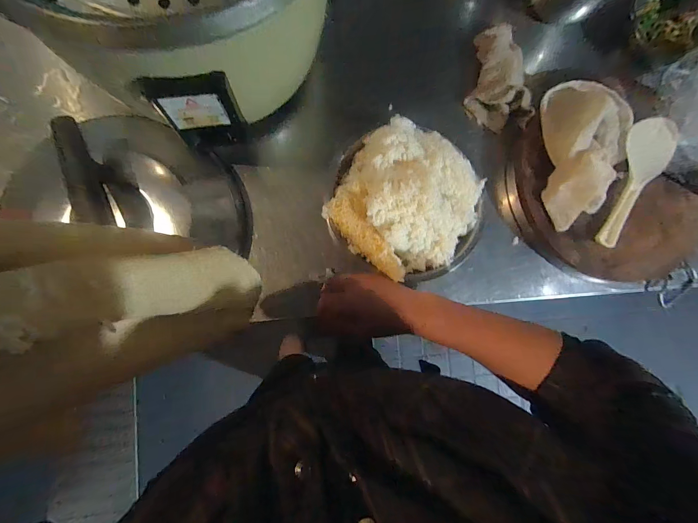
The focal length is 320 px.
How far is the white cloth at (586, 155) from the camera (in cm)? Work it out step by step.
Edge pixels: (563, 82), (565, 231)
Physical size ~ 23.8 cm
Apparent size = sqrt((565 - 563)**2 + (231 - 82)**2) = 149 px
Distance = focal length * physical size / apparent size = 320 * 23.8 / 149 = 51.1 cm
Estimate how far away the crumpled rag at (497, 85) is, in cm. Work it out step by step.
Edge pixels: (480, 32), (500, 131)
Physical size ~ 16.4 cm
Apparent size = sqrt((500 - 480)**2 + (131 - 32)**2) = 101 px
Distance = focal length * physical size / apparent size = 320 * 16.4 / 101 = 52.0 cm
